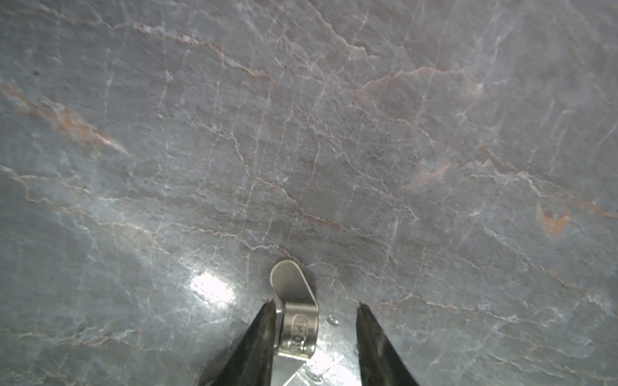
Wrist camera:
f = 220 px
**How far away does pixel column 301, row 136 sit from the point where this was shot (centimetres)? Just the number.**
10.2

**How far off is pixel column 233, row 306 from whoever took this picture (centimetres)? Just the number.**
10.7

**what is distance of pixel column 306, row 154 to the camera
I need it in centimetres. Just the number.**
10.3

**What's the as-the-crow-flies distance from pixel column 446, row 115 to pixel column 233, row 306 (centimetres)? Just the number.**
13.8

